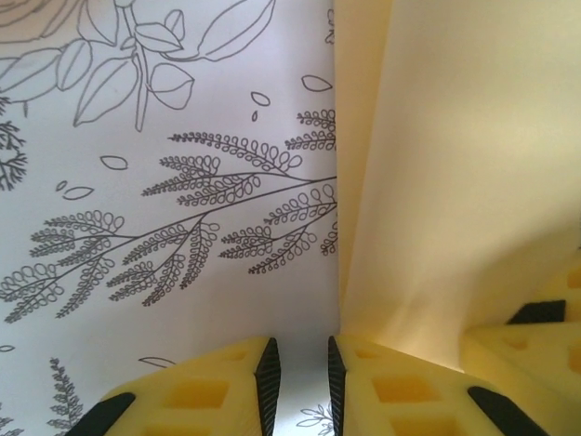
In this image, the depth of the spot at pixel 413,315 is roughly 3 inches.
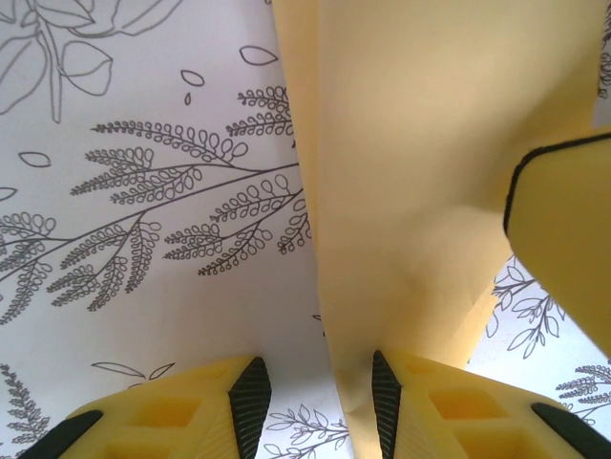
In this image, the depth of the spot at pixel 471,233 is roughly 3 inches.
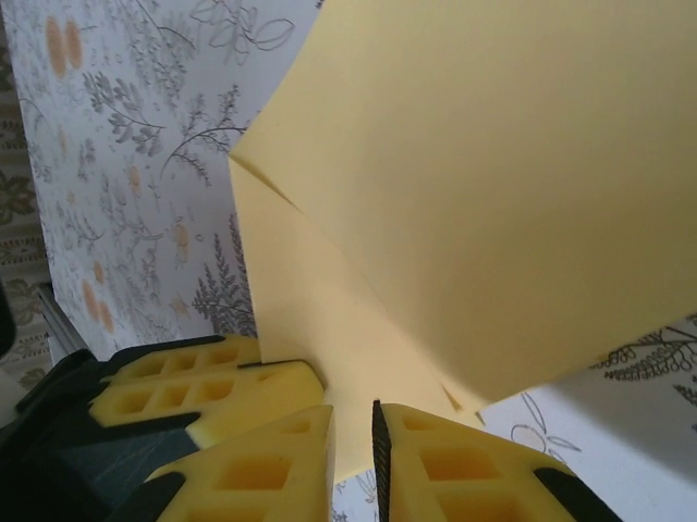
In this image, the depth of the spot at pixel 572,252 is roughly 3 inches.
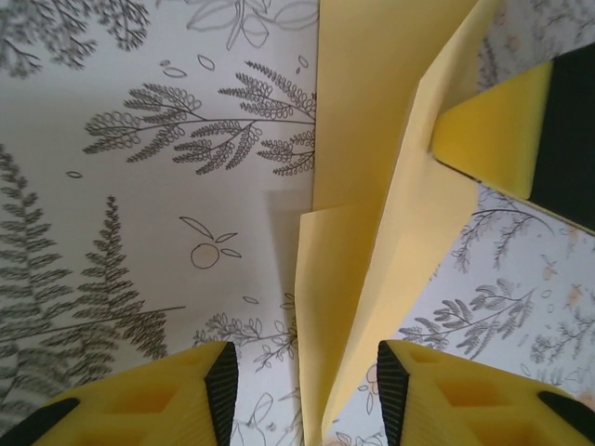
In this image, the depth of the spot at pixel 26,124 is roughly 3 inches.
